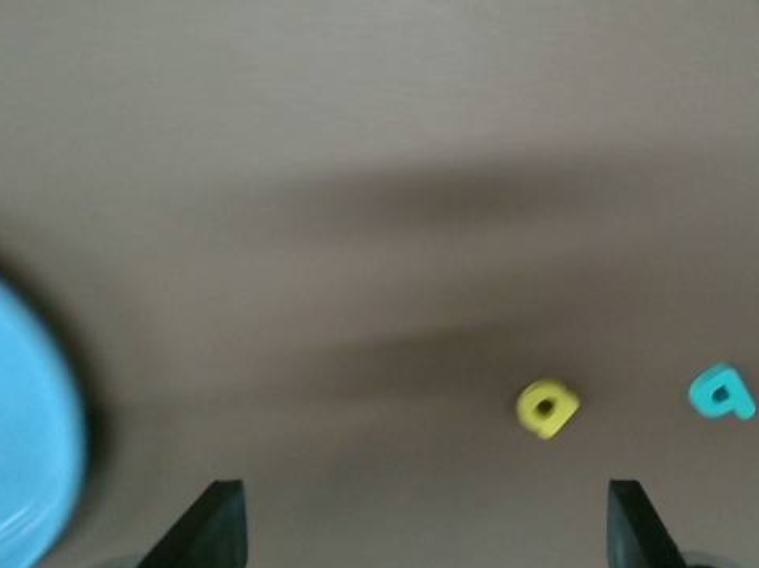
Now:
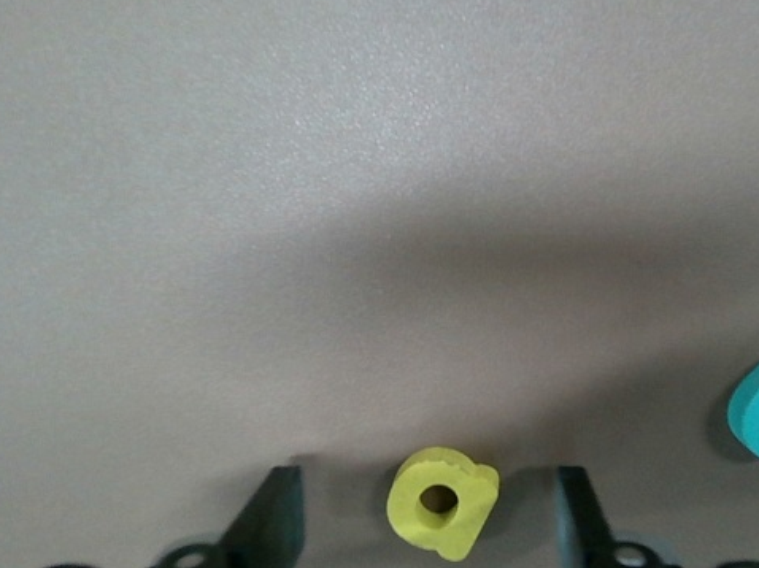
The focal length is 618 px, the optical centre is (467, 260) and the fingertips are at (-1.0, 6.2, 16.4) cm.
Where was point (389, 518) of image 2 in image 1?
[517, 411]
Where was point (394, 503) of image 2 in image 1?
[525, 402]
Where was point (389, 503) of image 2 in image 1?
[519, 404]
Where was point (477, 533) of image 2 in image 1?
[561, 425]
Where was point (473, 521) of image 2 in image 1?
[560, 420]
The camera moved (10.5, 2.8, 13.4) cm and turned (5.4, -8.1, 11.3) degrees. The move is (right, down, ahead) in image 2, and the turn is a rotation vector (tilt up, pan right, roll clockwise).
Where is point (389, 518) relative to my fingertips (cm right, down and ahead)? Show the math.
Match in image 1: (517, 411)
Lens distortion: small
With the camera's turn undone = (517, 411) rotated by (-5.4, 8.1, -11.3) degrees = (645, 456)
Disparity in x = 645 - 389 = 256 px
Pixels from centre = 645 - 467 = 178 px
Depth = (focal length · move right - pixels from centre · move ahead) / disparity = (618 · 10.5 - 178 · 13.4) / 256 = (6489 - 2385.2) / 256 = 4103.8 / 256 = 16.0 cm
Right of the camera = (x - centre x) · depth / focal length = (389 - 467) · 16.0 / 618 = -2.0 cm
Down from the camera = (y - centre y) · depth / focal length = (518 - 260) · 16.0 / 618 = 6.7 cm
From the fingertips = (right, down, depth) - fingertips = (-2.0, 6.7, 16.0) - (-1.0, 6.2, 16.4) = (-1.0, 0.5, -0.4) cm
Between the fingers? yes
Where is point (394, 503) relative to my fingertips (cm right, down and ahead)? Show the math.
Match in image 1: (525, 402)
Lens distortion: small
With the camera's turn undone = (525, 402) rotated by (-5.4, 8.1, -11.3) degrees = (652, 445)
Disparity in x = 652 - 394 = 258 px
Pixels from centre = 652 - 467 = 185 px
Depth = (focal length · move right - pixels from centre · move ahead) / disparity = (618 · 10.5 - 185 · 13.4) / 258 = (6489 - 2479) / 258 = 4010 / 258 = 15.5 cm
Right of the camera = (x - centre x) · depth / focal length = (394 - 467) · 15.5 / 618 = -1.8 cm
Down from the camera = (y - centre y) · depth / focal length = (503 - 260) · 15.5 / 618 = 6.1 cm
From the fingertips = (right, down, depth) - fingertips = (-1.8, 6.1, 15.5) - (-1.0, 6.2, 16.4) = (-0.8, -0.1, -0.9) cm
Between the fingers? yes
